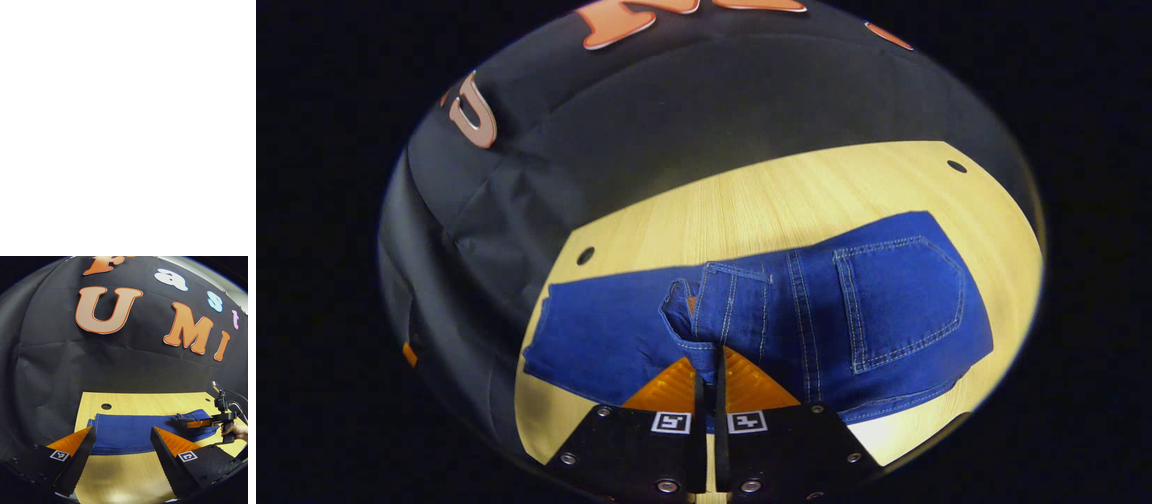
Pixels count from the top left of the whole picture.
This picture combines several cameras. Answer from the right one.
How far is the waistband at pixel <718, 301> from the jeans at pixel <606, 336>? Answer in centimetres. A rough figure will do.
The distance is about 15 cm.

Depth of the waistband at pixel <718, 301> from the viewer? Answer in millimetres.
It's roughly 167 mm from the lens.

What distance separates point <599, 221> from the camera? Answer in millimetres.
I'd say 484 mm.

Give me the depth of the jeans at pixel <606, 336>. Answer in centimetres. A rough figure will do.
23 cm, roughly.

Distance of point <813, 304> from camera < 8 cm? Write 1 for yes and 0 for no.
0

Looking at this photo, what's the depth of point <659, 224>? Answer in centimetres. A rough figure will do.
36 cm, roughly.

